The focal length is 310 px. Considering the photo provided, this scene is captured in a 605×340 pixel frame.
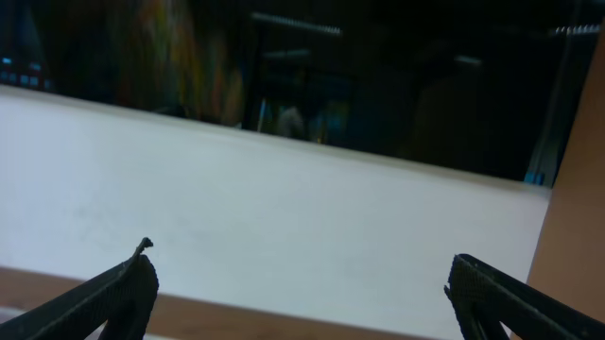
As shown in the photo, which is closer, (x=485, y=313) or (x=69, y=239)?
(x=485, y=313)

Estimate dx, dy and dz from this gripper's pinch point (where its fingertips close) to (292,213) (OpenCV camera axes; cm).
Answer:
(-1.5, 6.1, 55.4)

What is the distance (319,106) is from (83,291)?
0.614m

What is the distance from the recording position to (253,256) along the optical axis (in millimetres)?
656

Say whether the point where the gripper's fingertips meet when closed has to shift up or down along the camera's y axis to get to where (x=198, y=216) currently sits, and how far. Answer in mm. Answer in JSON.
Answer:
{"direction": "down", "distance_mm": 67}

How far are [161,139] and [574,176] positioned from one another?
33.37 inches

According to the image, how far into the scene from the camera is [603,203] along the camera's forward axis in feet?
1.811

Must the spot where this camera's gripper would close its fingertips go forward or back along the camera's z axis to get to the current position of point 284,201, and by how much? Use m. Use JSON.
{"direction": "forward", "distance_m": 0.551}

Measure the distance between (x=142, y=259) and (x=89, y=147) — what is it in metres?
0.666

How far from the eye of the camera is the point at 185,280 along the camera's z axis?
0.657 metres

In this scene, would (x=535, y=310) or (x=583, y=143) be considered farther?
(x=583, y=143)

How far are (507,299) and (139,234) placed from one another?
700mm

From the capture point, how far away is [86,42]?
63.2 cm

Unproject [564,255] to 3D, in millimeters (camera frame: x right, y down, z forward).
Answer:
(526, 173, 603)

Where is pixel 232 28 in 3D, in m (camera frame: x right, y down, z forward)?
(-0.140, -0.290, 0.633)

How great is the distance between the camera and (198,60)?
639mm

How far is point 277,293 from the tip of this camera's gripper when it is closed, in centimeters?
61.9

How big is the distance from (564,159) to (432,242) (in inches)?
13.05

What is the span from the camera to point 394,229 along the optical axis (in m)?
0.658

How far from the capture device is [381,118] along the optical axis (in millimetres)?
660

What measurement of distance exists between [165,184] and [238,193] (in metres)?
0.152

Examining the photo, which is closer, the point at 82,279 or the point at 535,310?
the point at 535,310

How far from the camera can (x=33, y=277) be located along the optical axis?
0.630 m

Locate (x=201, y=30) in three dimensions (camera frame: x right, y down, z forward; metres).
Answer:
(-0.203, -0.286, 0.632)

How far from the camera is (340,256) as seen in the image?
66.1cm
